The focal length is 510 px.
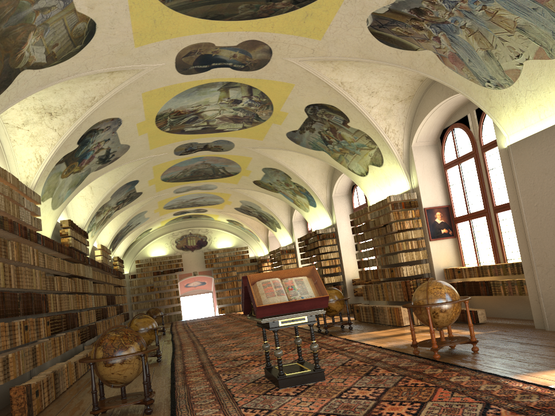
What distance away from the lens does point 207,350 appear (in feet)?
50.8

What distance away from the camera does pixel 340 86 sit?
14049 mm

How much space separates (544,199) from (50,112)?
11306mm

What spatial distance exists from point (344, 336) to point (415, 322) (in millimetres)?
2040

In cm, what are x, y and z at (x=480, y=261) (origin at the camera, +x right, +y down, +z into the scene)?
(565, 149, 1418)

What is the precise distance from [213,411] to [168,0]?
7450mm

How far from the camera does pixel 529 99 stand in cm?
1014

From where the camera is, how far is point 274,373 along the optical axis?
8.93 meters

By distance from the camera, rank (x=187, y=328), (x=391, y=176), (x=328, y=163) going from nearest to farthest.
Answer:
(x=391, y=176) < (x=328, y=163) < (x=187, y=328)

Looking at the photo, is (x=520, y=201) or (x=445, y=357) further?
(x=520, y=201)

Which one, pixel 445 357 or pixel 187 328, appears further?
pixel 187 328

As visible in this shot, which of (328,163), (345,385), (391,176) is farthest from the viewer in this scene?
(328,163)

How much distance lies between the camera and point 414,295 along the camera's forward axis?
969 centimetres

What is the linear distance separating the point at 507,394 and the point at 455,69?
7.30m

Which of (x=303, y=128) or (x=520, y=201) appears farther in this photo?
(x=303, y=128)

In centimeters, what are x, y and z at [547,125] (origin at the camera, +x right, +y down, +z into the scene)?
(526, -161, 996)

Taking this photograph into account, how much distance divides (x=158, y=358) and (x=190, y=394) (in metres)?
5.84

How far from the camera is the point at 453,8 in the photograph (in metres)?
9.69

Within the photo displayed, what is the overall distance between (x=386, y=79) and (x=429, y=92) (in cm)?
132

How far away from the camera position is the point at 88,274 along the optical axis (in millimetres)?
19407

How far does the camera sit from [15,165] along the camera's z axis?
13.0 m

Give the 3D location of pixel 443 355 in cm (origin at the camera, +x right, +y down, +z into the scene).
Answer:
(308, 274, 941)

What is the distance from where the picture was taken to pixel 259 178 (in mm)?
24990
